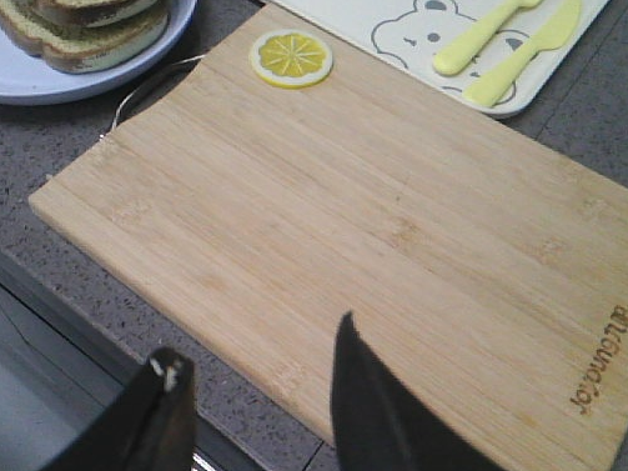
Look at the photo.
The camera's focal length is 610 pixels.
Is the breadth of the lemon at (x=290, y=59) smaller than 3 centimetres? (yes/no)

No

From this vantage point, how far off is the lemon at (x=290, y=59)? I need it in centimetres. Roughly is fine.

43 centimetres from the camera.

